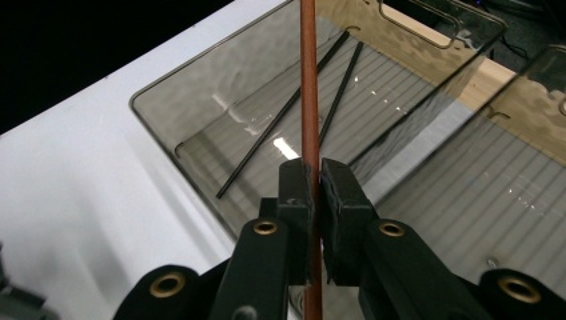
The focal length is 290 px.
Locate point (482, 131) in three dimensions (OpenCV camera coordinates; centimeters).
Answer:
(18.2, -2.6, 26.2)

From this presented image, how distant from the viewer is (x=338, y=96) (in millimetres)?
293

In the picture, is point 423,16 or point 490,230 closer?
point 490,230

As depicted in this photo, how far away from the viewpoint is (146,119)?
0.774 feet

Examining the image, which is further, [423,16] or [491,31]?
[423,16]

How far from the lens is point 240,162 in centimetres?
27.2

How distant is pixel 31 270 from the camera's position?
0.243m

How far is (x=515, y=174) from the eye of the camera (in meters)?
0.241

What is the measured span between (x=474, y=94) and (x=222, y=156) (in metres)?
0.249

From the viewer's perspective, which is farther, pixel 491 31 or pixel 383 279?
pixel 491 31

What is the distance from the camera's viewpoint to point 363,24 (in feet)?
1.086

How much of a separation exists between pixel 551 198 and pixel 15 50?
21.90 inches

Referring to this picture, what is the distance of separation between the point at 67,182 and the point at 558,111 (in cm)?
44.0

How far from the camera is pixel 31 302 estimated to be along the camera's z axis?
6.86 inches

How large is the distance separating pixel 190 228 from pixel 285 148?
110 mm

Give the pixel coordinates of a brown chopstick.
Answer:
(309, 80)

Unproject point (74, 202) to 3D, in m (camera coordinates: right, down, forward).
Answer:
(-0.196, 0.039, 0.270)

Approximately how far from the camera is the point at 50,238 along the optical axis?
255 mm
